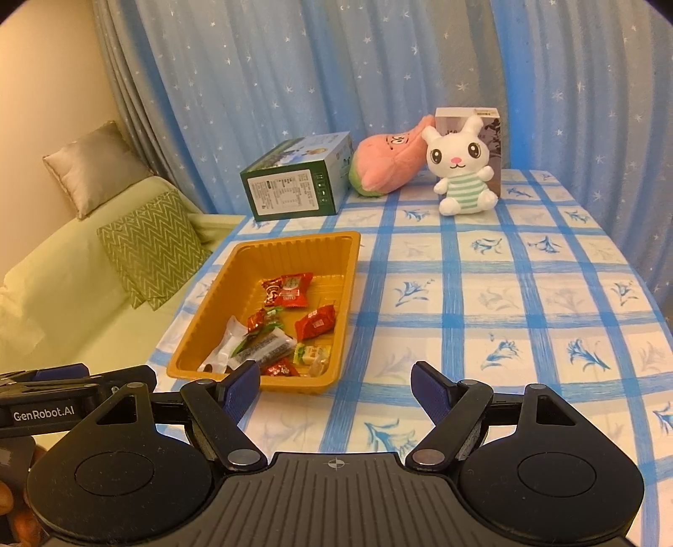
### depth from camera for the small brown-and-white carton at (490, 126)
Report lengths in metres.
0.504 metres or so.

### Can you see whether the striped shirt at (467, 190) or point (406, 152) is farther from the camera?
Point (406, 152), by depth.

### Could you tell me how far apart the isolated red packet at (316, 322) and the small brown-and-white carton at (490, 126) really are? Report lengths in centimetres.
~50.1 centimetres

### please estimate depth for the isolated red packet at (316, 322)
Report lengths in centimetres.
40.8 centimetres or so.

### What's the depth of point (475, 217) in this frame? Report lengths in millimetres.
It's about 553 millimetres away.

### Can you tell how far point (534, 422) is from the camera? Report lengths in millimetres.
Roughly 62 millimetres from the viewpoint.

